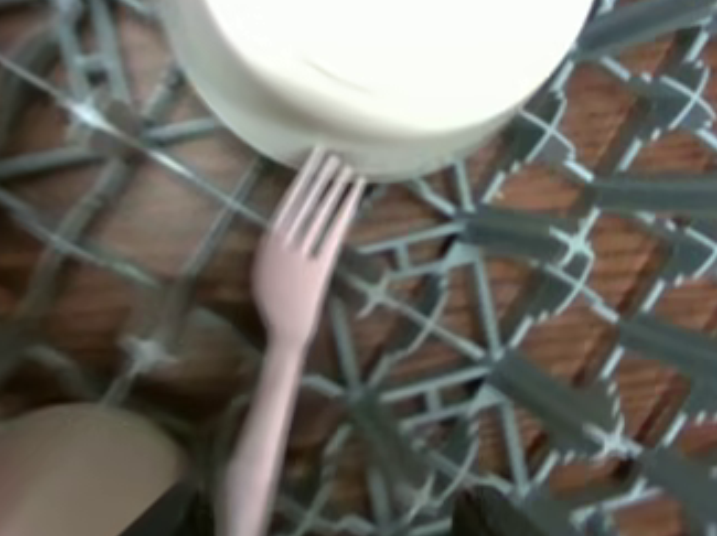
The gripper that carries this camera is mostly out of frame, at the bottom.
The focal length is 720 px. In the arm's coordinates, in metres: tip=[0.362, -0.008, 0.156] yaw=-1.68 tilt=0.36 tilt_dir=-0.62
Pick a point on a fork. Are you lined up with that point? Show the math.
Fork: pixel (301, 248)
Spot straight below the gripper: (265, 345)
Offset right in the picture ≈ 0.009 m
Offset up in the picture ≈ 0.028 m
Picture right, in the arm's axes = (cos(yaw), sin(yaw)) = (cos(-1.68), sin(-1.68)) = (-0.109, -0.994)
Picture up, in the arm's axes = (-sin(yaw), cos(yaw)) = (0.994, -0.109)
Move = offset right × picture right + offset up × picture up = 0.009 × (-0.109, -0.994) + 0.028 × (0.994, -0.109) = (0.027, -0.012) m
Target = tip + move = (0.362, -0.008) + (0.027, -0.012) = (0.389, -0.020) m
Distance to move = √(0.027² + (-0.012)²) = 0.030 m
Lined up (within 0.02 m)? 0.030 ≥ 0.02, so no
